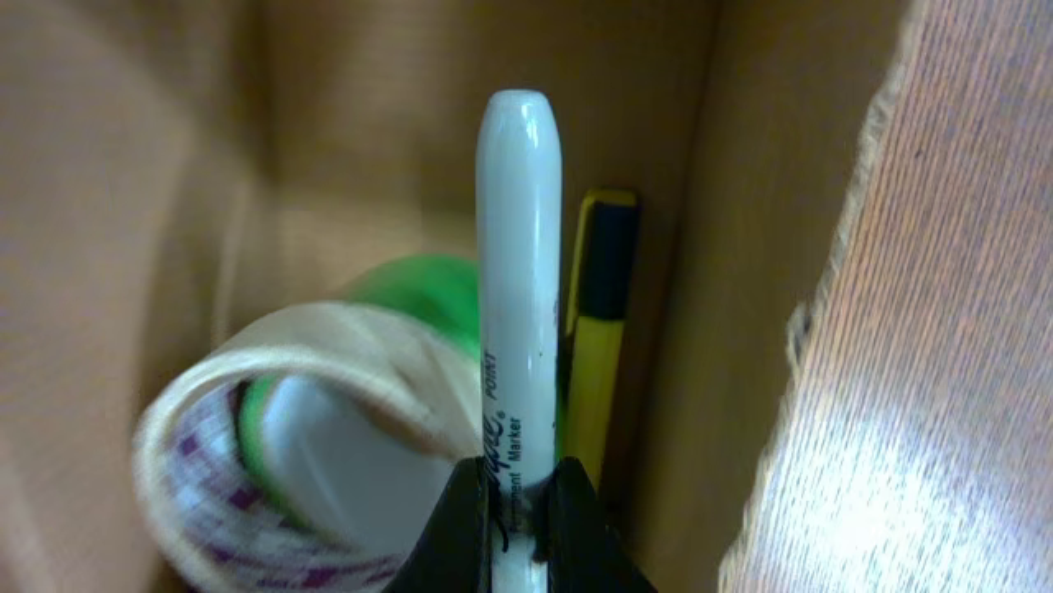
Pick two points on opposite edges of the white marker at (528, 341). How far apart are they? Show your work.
Actual size: about 1.0 cm
Edge pixels: (482, 341), (556, 341)
Apparent size = 556 - 482 = 74 px
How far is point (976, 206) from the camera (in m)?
0.154
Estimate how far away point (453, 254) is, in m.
0.176
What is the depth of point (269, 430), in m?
0.150
